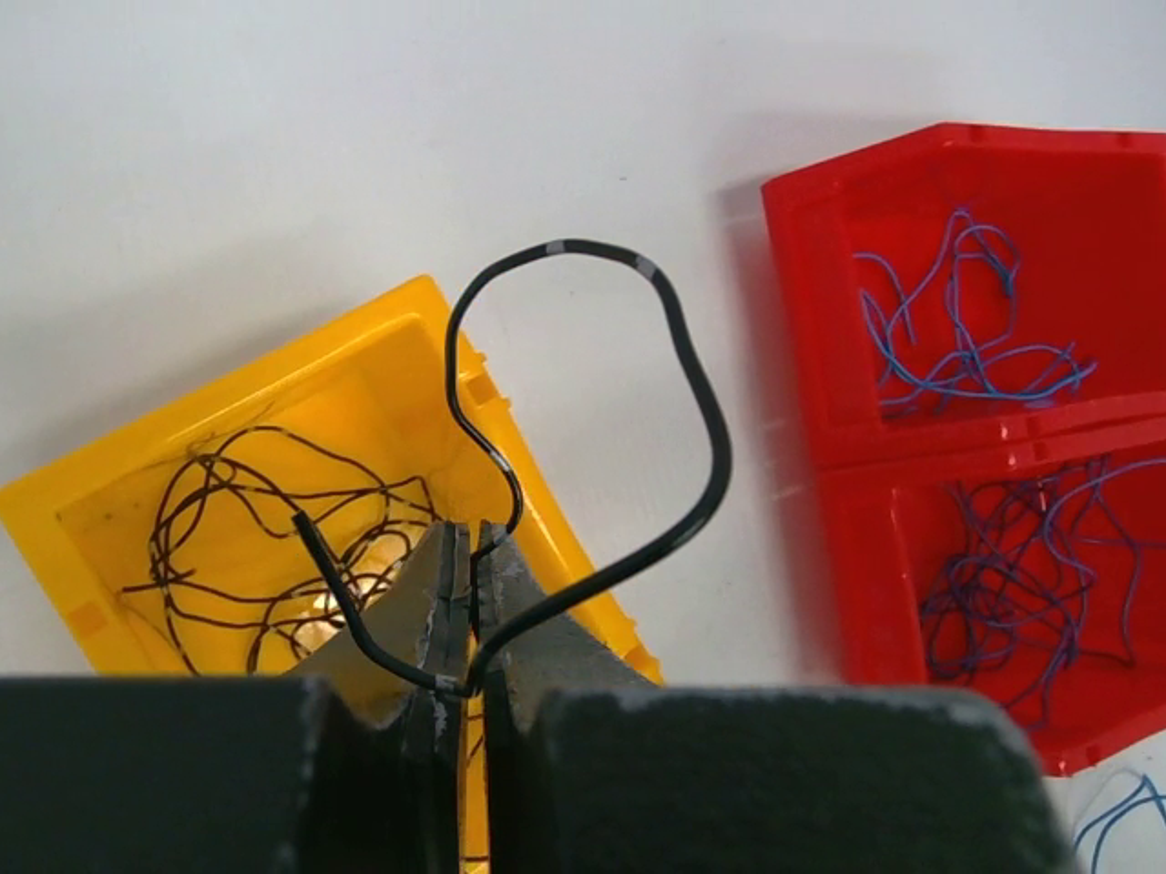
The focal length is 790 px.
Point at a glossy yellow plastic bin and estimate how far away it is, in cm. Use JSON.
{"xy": [390, 419], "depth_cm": 27.1}
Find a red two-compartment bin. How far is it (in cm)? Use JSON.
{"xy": [1114, 563], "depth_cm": 34.8}
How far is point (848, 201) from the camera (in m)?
0.329
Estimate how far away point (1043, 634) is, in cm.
35.7
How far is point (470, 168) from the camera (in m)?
0.301
